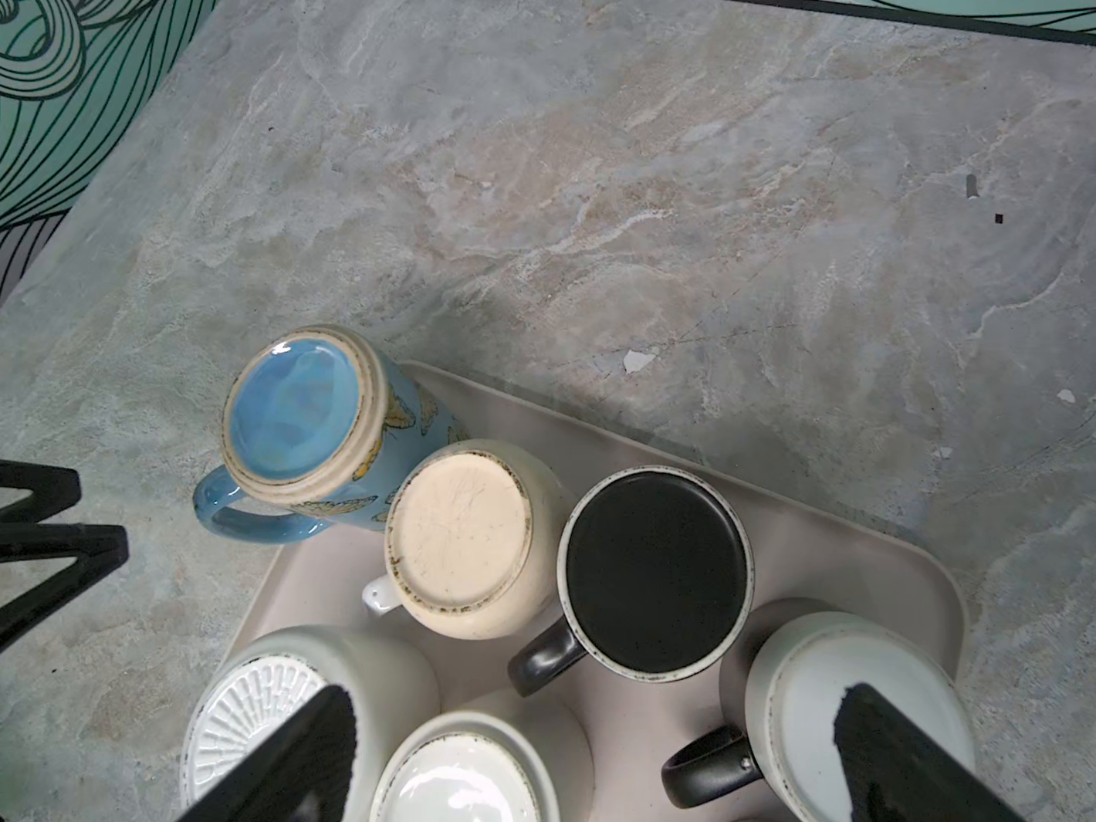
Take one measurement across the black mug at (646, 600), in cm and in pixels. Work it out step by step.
Actual span ≈ 7.3 cm
Edge pixels: (557, 564), (735, 636)
Span in pixels = sqrt((735 - 557)^2 + (636 - 564)^2) = 192 px
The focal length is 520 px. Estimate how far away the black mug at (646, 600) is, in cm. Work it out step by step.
Distance = focal length * actual span / span in pixels = 520 * 7.3 / 192 = 19.8 cm
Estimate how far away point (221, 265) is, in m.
0.433
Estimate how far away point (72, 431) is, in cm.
40.4
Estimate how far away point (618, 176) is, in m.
0.395
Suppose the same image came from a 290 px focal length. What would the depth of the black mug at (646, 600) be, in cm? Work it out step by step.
Distance = focal length * actual span / span in pixels = 290 * 7.3 / 192 = 11.0 cm
